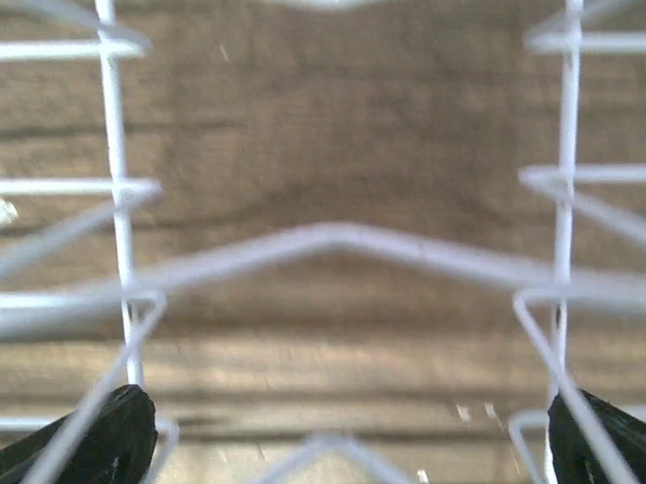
does the dish rack at column 560, row 284 fall within 10 centimeters of gripper tips
Reply YES or NO. -> YES
